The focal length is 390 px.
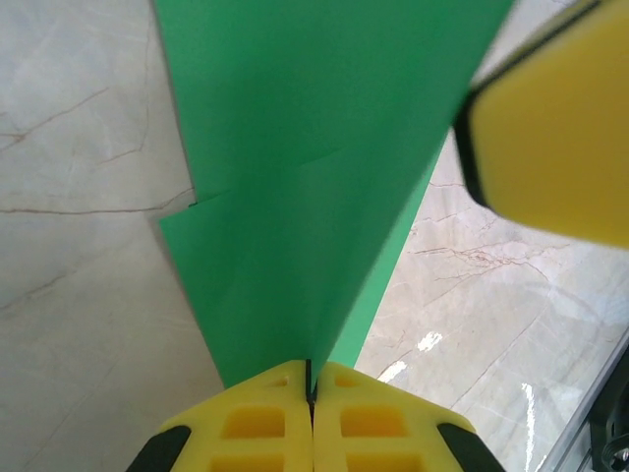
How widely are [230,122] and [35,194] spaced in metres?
0.039

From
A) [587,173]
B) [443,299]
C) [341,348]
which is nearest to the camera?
[587,173]

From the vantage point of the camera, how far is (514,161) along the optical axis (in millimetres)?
40

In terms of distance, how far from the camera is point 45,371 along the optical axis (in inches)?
2.72

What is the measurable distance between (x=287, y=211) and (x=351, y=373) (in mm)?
38

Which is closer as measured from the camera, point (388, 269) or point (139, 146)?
point (139, 146)

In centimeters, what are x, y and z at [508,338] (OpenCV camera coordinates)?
(9.2, 4.7, 17.7)

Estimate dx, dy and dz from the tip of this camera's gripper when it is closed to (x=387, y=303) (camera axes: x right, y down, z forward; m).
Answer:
(0.024, -0.014, 0.031)

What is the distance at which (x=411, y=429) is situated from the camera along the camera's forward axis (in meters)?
0.061

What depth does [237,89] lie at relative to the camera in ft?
0.269

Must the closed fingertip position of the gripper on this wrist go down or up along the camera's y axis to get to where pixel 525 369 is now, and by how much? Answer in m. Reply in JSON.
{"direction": "down", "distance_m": 0.031}

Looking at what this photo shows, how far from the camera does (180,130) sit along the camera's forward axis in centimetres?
8.0

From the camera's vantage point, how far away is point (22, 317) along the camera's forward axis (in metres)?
0.066

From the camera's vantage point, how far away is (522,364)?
0.189 m

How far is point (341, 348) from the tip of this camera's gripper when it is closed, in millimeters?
22

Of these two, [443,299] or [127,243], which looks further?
[443,299]

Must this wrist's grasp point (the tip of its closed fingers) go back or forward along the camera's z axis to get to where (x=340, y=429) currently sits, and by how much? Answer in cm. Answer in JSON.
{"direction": "back", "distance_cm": 3.1}

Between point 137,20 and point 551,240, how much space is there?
0.205 meters

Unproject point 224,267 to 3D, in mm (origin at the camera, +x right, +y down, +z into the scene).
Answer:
(-19, 7, 87)

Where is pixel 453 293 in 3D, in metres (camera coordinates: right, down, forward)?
(0.055, 0.021, 0.146)

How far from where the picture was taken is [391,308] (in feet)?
0.410

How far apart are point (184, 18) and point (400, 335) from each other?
108 mm

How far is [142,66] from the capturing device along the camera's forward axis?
74 mm

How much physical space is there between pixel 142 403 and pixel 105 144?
0.174ft

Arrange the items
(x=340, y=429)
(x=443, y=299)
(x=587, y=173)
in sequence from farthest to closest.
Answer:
(x=443, y=299) > (x=340, y=429) > (x=587, y=173)

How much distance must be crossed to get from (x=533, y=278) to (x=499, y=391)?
56mm
